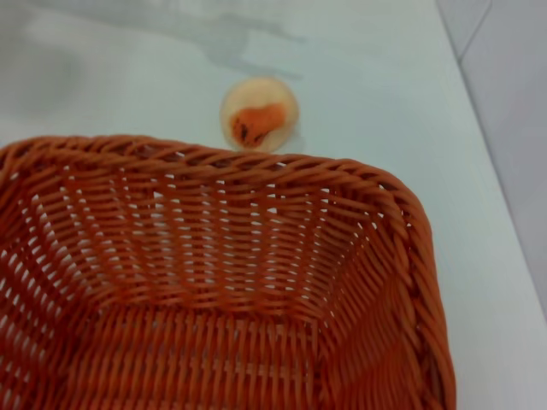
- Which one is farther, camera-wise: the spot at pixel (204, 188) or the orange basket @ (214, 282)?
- the orange basket @ (214, 282)
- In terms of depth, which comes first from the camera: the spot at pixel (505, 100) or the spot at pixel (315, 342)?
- the spot at pixel (315, 342)
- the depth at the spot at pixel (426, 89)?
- 49.9 cm
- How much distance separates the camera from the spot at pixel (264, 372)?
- 30.4 cm
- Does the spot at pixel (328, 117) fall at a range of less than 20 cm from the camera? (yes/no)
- no
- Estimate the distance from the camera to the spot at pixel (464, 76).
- 52.9 cm
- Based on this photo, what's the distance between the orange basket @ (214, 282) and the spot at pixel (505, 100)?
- 31.1 cm
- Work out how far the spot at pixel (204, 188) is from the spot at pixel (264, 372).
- 12.0 cm
